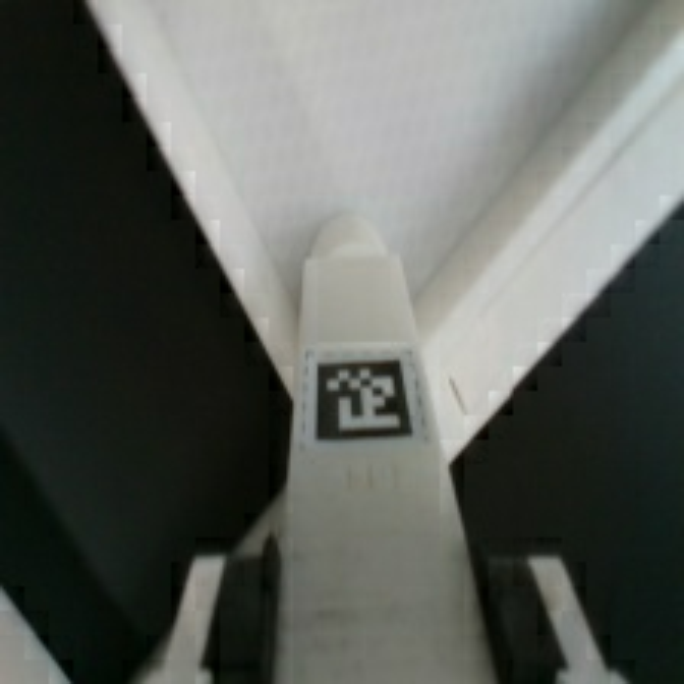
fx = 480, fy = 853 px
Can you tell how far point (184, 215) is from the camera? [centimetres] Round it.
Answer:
That's 18 centimetres.
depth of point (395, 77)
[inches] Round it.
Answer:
Roughly 7 inches from the viewpoint.
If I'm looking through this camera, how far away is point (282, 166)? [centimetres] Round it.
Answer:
18 centimetres.
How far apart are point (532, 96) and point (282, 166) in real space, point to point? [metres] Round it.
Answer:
Approximately 0.09 metres.
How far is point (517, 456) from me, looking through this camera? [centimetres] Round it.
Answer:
Estimated at 21 centimetres.
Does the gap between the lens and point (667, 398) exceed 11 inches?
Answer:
no
